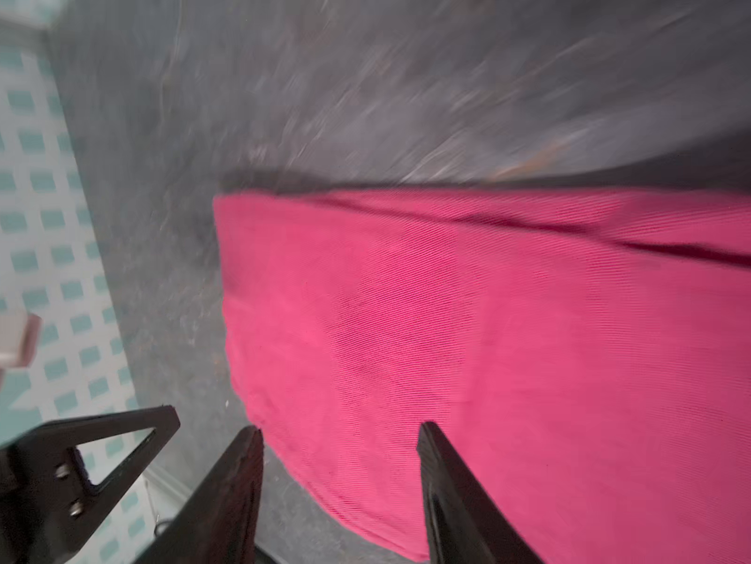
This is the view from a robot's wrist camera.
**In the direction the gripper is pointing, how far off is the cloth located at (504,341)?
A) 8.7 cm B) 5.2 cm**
A) 8.7 cm

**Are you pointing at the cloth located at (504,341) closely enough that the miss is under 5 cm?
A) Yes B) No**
B) No

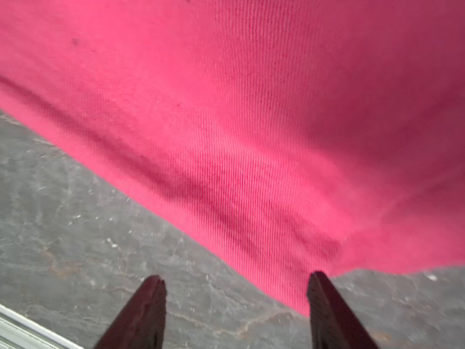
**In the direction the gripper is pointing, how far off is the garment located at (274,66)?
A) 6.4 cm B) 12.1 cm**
A) 6.4 cm

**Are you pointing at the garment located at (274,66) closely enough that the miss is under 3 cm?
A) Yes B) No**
B) No

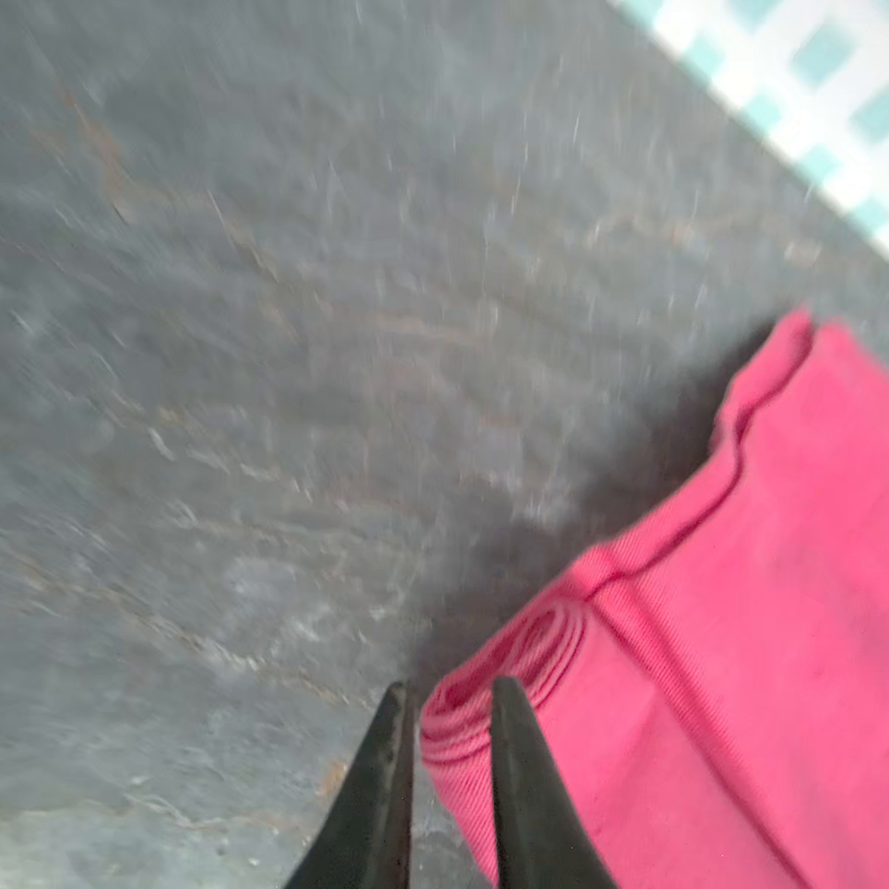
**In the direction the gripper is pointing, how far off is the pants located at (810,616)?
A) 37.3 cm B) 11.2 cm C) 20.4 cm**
B) 11.2 cm

